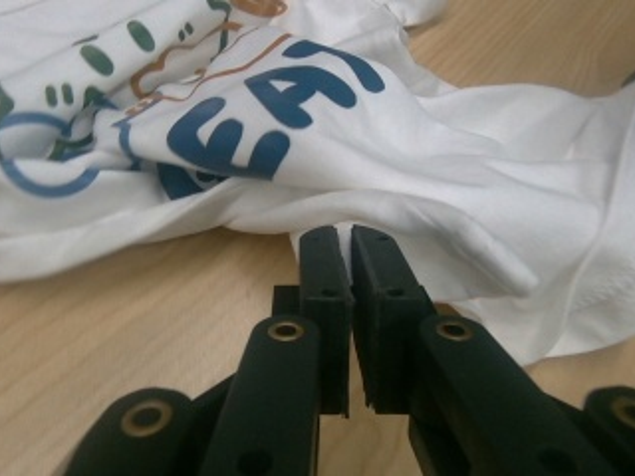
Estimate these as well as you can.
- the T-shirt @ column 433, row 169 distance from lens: 14 cm.
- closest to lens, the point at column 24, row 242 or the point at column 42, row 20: The point at column 24, row 242.
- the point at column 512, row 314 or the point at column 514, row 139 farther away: The point at column 514, row 139.
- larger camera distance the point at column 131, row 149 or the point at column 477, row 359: The point at column 131, row 149.
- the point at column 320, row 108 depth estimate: 13 cm.
